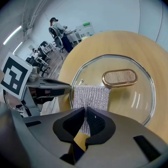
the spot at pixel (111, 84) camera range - 8.3 centimeters
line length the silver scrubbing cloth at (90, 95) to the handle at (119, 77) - 7.5 centimeters
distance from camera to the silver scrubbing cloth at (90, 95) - 11.8 centimeters
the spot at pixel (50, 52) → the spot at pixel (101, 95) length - 512.7 centimeters
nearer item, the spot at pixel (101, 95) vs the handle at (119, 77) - the handle at (119, 77)
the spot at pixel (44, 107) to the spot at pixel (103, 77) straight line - 186.2 centimeters
